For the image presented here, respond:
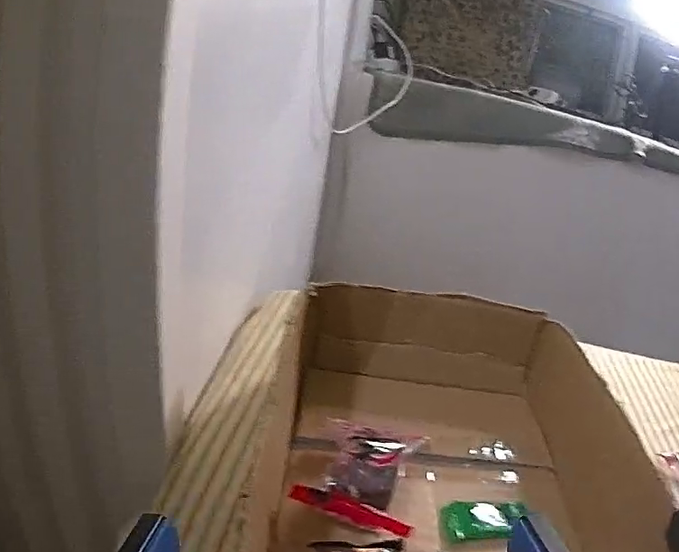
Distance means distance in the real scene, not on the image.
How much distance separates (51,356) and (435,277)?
2.321 ft

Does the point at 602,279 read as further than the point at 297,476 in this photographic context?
Yes

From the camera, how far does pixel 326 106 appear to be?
2.317 feet

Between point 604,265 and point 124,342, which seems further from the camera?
point 604,265

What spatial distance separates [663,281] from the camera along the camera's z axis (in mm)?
835

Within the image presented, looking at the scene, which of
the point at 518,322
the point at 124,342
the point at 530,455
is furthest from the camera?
the point at 518,322

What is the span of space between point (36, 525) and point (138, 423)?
143 millimetres

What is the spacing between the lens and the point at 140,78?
0.628 ft

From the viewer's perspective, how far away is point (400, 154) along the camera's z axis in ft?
2.711

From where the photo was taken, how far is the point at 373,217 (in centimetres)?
86.6

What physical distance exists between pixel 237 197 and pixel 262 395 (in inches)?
5.11

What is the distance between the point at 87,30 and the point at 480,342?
288 mm

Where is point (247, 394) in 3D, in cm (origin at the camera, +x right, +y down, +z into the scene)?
(-5.7, 7.2, 33.2)

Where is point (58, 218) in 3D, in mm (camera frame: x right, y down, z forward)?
(-120, -29, 217)

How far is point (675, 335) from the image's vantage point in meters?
0.864

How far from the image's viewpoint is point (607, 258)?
0.838 meters

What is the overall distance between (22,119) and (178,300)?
11.3cm

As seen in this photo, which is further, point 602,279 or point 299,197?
point 602,279

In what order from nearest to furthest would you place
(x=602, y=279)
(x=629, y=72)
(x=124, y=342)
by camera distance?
(x=124, y=342)
(x=602, y=279)
(x=629, y=72)

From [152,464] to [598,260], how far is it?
0.788m

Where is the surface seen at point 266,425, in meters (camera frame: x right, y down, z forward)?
(-0.029, 0.058, 0.212)

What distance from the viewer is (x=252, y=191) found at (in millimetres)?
404

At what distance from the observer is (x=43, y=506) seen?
0.290 m
